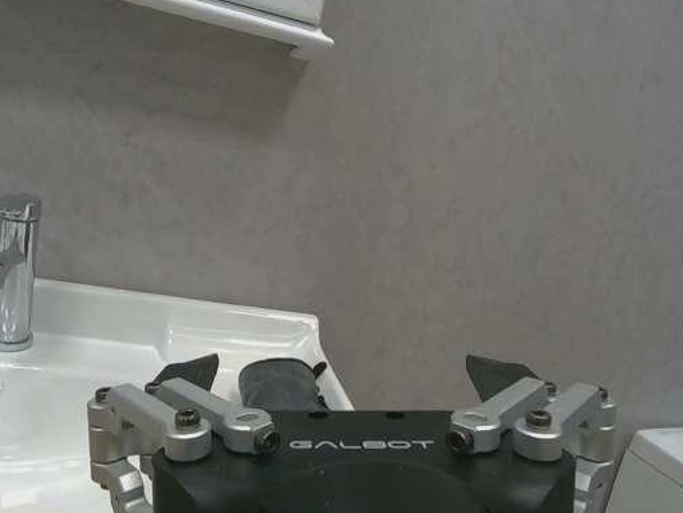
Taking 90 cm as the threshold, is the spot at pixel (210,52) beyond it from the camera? no
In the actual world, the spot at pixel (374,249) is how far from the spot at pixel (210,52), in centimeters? 37.3 cm
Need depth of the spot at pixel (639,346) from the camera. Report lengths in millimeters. 1015 mm
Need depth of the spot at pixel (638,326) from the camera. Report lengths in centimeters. 100.4 cm
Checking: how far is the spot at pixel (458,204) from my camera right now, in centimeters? 84.8 cm
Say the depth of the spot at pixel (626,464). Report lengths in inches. 41.1 in
